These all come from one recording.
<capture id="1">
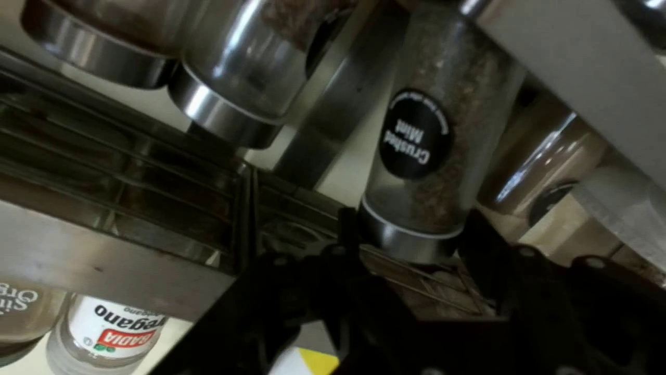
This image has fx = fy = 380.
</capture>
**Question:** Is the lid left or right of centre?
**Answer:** right

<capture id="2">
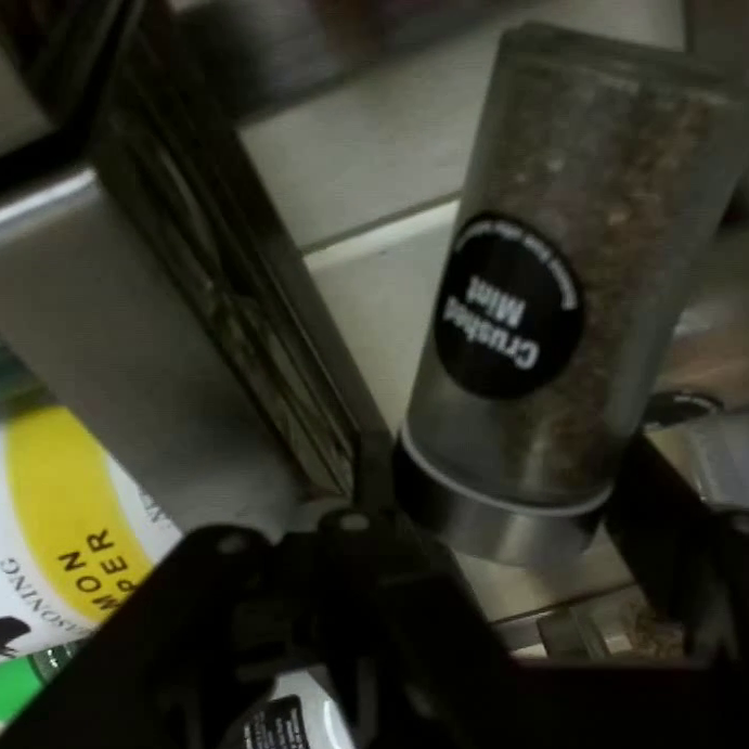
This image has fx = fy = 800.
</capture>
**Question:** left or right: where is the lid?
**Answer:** left

